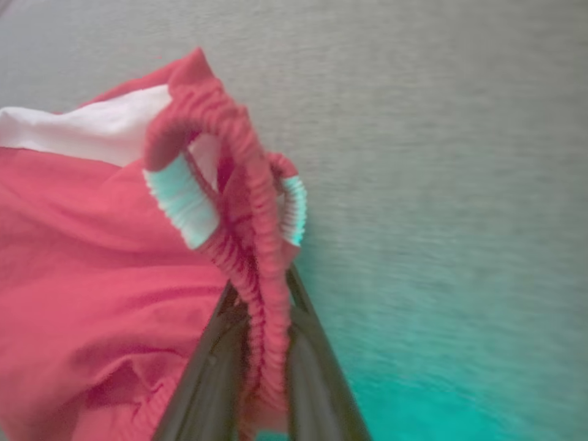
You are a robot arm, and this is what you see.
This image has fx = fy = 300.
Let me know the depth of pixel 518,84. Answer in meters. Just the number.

0.121

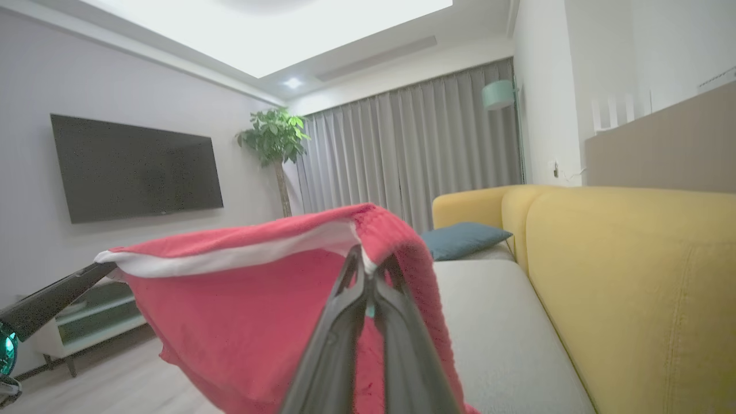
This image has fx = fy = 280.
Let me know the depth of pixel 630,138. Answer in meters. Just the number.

0.938

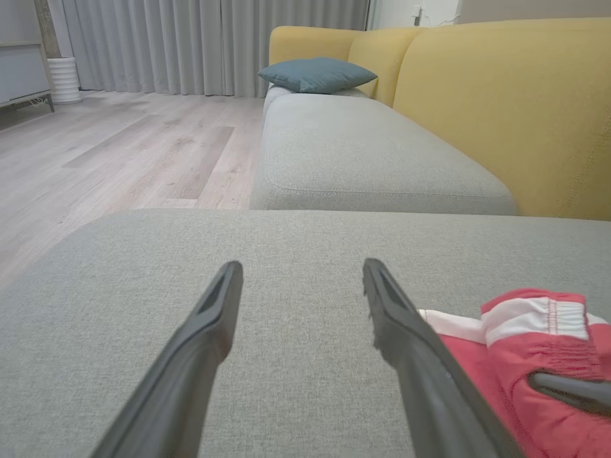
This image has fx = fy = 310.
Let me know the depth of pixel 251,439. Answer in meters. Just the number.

0.176

